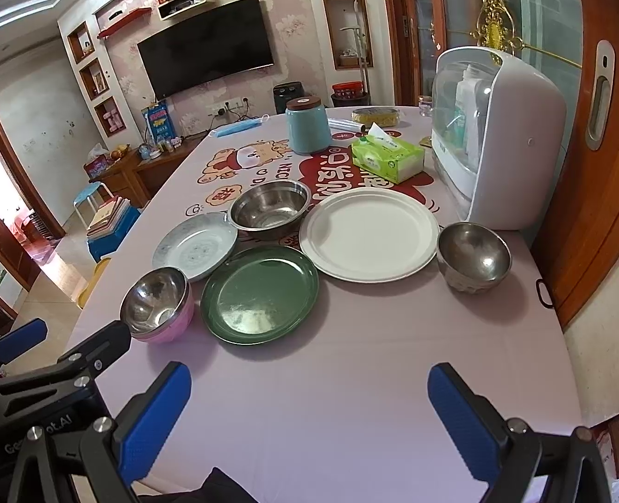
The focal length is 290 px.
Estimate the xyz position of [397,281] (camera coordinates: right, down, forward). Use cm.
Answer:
(12.5, 4.1, 38.9)

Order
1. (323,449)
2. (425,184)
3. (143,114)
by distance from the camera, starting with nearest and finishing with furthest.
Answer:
(323,449), (425,184), (143,114)

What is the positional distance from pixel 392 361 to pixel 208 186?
0.613m

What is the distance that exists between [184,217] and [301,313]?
411 mm

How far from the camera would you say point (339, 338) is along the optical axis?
341mm

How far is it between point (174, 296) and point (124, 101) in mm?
2674

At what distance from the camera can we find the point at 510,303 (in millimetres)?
326

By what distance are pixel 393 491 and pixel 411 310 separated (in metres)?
0.229

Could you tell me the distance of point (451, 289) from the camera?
0.361 m

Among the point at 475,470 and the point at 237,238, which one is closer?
the point at 475,470

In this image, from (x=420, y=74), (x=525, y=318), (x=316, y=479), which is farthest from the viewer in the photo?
(x=420, y=74)

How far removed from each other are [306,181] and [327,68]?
5.615 ft

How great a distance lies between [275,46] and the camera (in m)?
1.774

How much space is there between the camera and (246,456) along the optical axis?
0.814 ft

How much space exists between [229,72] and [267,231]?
6.941 feet

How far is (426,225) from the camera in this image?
17.27 inches

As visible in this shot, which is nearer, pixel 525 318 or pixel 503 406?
pixel 503 406

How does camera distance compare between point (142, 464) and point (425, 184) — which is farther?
point (425, 184)

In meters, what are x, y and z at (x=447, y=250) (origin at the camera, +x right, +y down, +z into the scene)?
(0.192, -0.005, 0.363)

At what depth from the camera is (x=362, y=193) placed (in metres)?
0.525

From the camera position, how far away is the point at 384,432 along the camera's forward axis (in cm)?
24.8

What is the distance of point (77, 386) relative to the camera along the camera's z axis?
2.62 inches

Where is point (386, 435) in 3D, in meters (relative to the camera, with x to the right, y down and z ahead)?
(0.083, 0.193, 0.246)
